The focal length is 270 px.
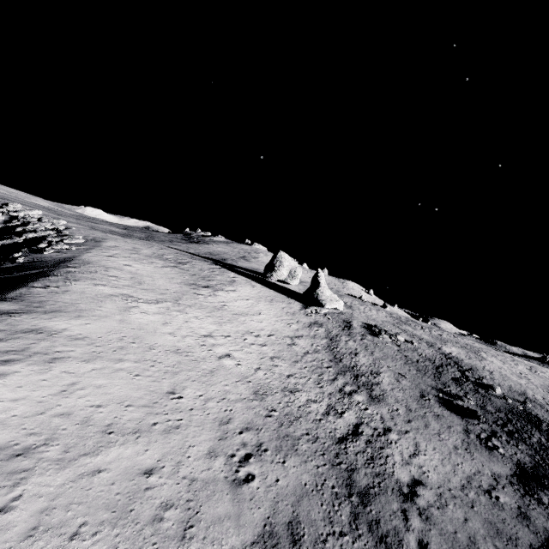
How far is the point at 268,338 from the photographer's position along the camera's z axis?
2981 centimetres

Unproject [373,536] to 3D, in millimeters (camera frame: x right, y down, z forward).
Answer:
(4187, 11076, 11602)

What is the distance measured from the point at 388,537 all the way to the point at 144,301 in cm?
2380

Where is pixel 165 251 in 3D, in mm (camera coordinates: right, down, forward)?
(-19531, -4091, 49406)

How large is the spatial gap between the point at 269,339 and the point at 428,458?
16.6 metres

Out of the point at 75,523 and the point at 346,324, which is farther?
the point at 346,324

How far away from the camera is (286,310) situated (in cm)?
3962

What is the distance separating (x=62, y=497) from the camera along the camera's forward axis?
847 centimetres

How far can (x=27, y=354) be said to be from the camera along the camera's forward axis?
13.6m

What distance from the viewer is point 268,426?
16.6 metres

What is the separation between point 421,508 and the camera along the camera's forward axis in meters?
14.1

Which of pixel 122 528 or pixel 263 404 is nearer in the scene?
pixel 122 528

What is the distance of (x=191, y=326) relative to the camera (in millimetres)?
25469

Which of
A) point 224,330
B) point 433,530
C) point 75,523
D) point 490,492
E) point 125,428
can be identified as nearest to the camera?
point 75,523

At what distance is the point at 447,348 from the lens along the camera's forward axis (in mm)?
42312

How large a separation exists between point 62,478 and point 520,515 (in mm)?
22677

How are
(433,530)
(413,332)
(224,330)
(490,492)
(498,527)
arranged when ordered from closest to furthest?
(433,530) < (498,527) < (490,492) < (224,330) < (413,332)

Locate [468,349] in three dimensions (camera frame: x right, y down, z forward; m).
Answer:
(32.58, 12.59, 46.03)

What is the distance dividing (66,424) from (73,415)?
540mm

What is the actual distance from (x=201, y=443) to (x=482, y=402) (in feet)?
96.1

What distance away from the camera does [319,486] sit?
1341 cm

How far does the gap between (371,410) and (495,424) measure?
12.2m

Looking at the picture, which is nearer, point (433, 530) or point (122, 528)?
point (122, 528)
